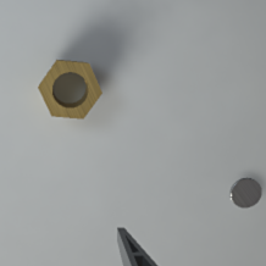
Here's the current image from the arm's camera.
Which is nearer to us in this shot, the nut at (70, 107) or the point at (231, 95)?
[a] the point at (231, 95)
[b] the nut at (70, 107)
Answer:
[b] the nut at (70, 107)
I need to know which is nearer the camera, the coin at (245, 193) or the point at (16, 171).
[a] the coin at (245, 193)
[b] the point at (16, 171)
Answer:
[b] the point at (16, 171)
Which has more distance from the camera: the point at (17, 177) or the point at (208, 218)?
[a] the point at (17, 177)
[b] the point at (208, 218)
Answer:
[b] the point at (208, 218)
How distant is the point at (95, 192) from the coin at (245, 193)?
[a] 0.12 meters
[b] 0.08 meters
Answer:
[a] 0.12 meters
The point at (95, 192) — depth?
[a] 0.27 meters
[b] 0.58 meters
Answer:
[a] 0.27 meters
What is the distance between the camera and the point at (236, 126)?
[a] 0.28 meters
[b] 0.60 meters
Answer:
[a] 0.28 meters
